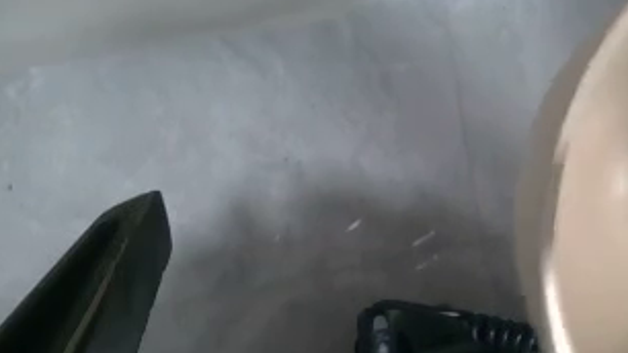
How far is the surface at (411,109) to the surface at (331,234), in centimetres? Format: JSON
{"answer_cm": 14.5}

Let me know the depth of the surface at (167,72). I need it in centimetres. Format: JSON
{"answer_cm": 63.4}

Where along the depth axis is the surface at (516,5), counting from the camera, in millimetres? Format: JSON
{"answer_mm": 652}

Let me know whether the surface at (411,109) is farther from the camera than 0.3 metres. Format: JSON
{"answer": true}

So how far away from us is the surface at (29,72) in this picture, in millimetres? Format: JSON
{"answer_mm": 622}

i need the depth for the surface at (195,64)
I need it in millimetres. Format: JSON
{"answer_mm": 636}

